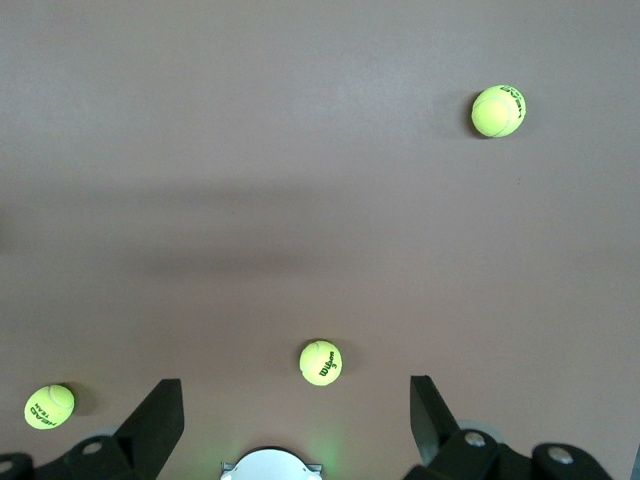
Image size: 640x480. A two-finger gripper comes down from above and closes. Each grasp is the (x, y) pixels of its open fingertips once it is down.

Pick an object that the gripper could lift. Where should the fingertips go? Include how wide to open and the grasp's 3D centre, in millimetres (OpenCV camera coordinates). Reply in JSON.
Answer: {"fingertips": [[294, 360], [347, 360]], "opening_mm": 86, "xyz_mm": [-2, 193, 625]}

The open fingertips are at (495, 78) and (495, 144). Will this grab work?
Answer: Yes

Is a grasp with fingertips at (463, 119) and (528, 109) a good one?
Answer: Yes

